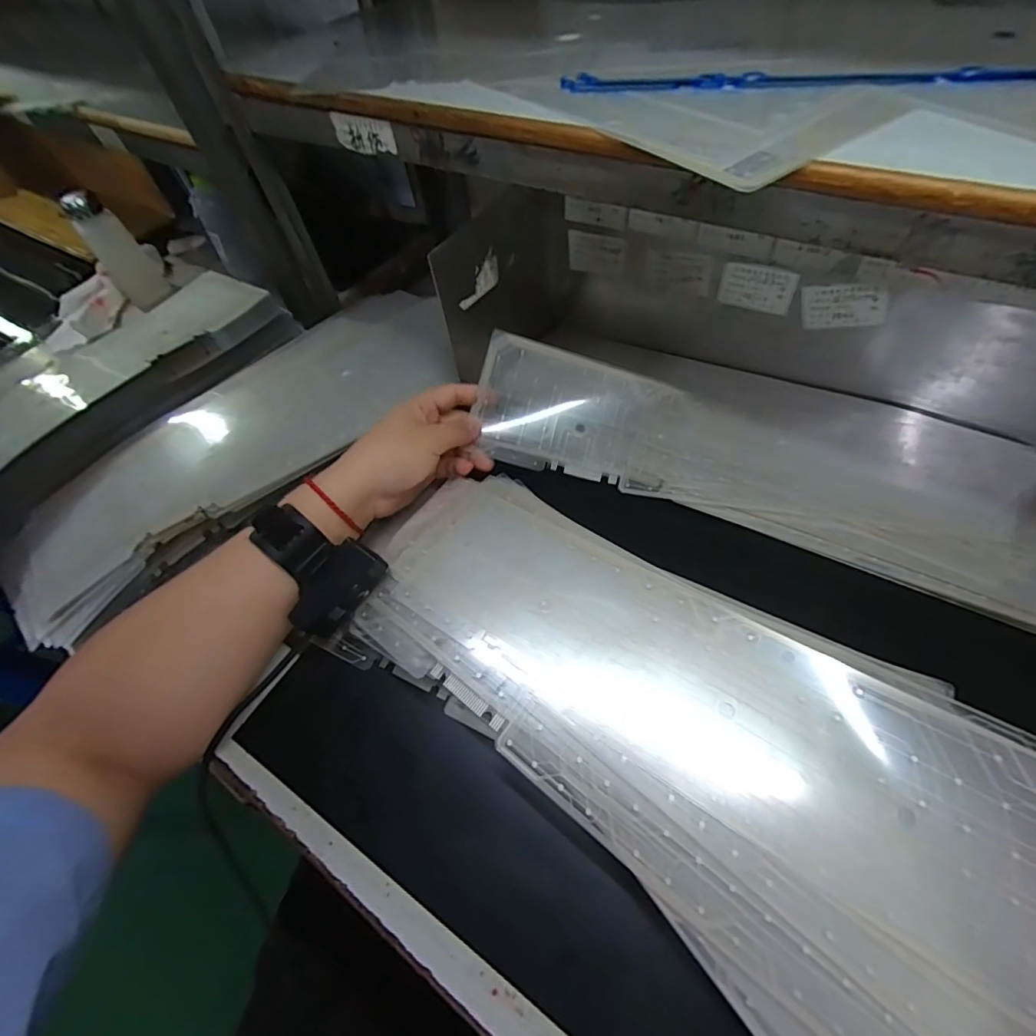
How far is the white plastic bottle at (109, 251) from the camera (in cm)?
65.0
